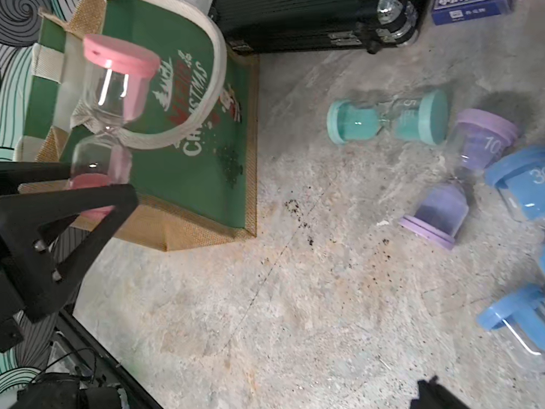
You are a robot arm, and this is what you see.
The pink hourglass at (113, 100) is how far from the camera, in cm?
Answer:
Its depth is about 20.9 centimeters.
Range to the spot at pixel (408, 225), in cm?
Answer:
Around 31.8 centimeters.
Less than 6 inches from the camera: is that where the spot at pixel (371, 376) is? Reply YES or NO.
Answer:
NO
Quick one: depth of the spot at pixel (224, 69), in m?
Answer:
It's 0.329 meters away.
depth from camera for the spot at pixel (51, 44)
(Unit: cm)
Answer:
I'd estimate 42.2 centimeters.
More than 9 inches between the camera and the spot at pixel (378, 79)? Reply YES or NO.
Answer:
YES
